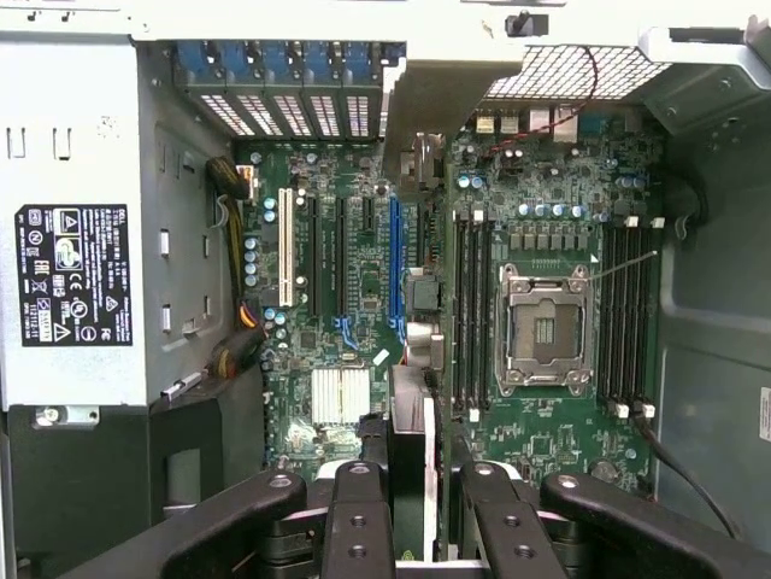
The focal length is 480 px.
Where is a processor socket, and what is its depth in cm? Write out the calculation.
Pixel: (542, 313)
Edges: (543, 278), (543, 385)
Span in pixels = 385 - 278 = 107 px
Physical span ≈ 8.3 cm
Distance from the camera = focal length × physical span / span in pixels = 480 × 8.3 / 107 = 37.2 cm
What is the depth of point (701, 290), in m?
0.328
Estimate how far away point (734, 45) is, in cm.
22.8
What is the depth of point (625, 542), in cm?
9.0
